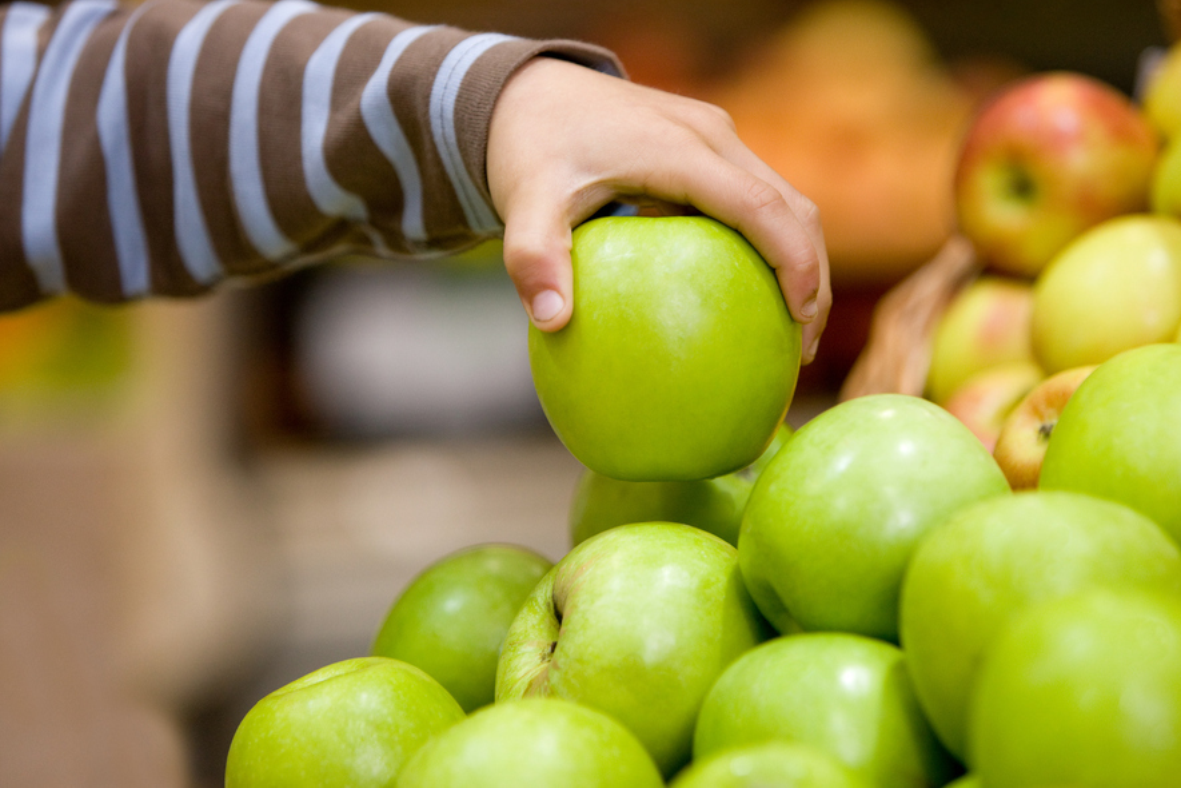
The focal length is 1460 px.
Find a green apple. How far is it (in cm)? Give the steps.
Position in the image: (1017, 580)
Edges: (905, 647), (1142, 516)
Size in pixels = sqrt((1142 - 905)^2 + (647 - 516)^2) = 271 px
Real size: about 7.0 cm
Depth = focal length * real size / size in pixels = 1460 * 7.0 / 271 = 37.7 cm
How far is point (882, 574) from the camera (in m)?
0.42
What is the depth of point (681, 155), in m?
0.49
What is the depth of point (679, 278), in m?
0.46
